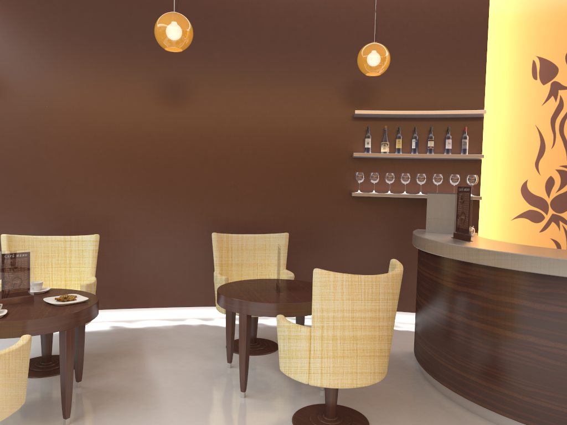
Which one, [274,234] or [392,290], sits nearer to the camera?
[392,290]

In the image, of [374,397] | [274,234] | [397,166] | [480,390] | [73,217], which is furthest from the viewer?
[397,166]

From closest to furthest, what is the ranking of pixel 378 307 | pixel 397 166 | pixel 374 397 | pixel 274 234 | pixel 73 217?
1. pixel 378 307
2. pixel 374 397
3. pixel 274 234
4. pixel 73 217
5. pixel 397 166

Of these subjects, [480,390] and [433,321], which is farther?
[433,321]

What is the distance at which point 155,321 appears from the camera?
5167 millimetres

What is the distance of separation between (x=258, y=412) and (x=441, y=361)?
1.34m

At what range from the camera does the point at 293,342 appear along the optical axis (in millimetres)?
2775

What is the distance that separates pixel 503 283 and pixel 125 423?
8.01 feet

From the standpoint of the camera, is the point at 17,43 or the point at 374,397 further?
the point at 17,43

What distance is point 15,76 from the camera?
4.81m

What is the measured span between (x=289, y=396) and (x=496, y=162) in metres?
3.95

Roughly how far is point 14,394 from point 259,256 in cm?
267

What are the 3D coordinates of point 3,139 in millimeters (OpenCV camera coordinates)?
(-2742, -712, 4801)

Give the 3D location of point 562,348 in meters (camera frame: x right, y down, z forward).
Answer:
(1.57, 0.77, 2.75)

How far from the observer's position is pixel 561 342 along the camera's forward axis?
9.05 ft

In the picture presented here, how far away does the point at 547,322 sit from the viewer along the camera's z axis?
110 inches

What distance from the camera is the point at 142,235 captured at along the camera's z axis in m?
5.24

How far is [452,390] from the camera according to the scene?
3.35 meters

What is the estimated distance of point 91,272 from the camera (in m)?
4.01

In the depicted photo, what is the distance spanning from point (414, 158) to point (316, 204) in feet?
3.85

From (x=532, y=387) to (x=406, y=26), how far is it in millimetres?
3890

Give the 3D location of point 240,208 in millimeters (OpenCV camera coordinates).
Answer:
(-480, -40, 5428)

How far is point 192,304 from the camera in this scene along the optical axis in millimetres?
5403
